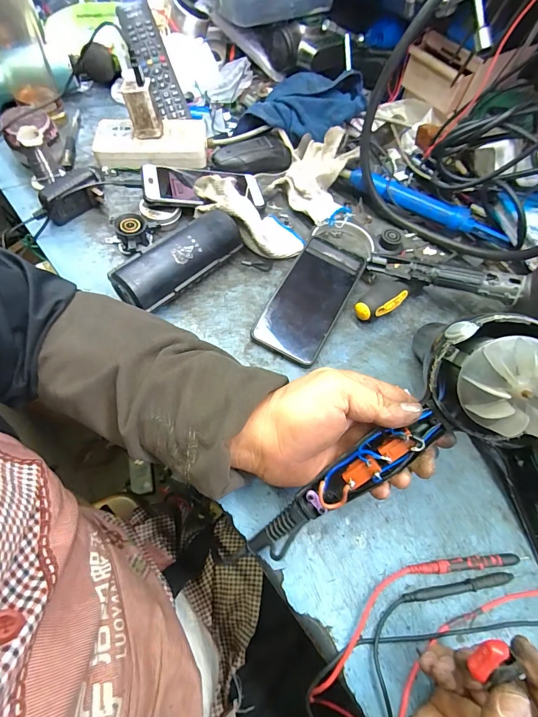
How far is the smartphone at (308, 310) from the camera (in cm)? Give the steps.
Edge pixels: (335, 246), (278, 353)
Actual size across the line of sight ≈ 13.9 cm
Size in the image = sqrt((335 - 278)^2 + (353 - 246)^2) = 121 px
Focal length ≈ 360 px
Distance from the camera = focal length * actual size / size in the image = 360 * 13.9 / 121 = 41.4 cm
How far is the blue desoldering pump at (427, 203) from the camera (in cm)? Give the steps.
Edge pixels: (348, 174), (508, 239)
Actual size across the line of sight ≈ 23.4 cm
Size in the image = sqrt((508 - 348)^2 + (239 - 174)^2) = 173 px
Distance from the camera = focal length * actual size / size in the image = 360 * 23.4 / 173 = 48.7 cm
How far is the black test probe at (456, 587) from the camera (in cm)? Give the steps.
Edge pixels: (401, 600), (513, 575)
Actual size across the line of sight ≈ 9.4 cm
Size in the image = sqrt((513 - 401)^2 + (600 - 575)^2) = 115 px
Distance from the camera = focal length * actual size / size in the image = 360 * 9.4 / 115 = 29.4 cm
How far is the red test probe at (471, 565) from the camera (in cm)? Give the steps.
Edge pixels: (410, 572), (519, 560)
Actual size across the line of sight ≈ 9.4 cm
Size in the image = sqrt((519 - 410)^2 + (572 - 560)^2) = 110 px
Distance from the camera = focal length * actual size / size in the image = 360 * 9.4 / 110 = 30.8 cm
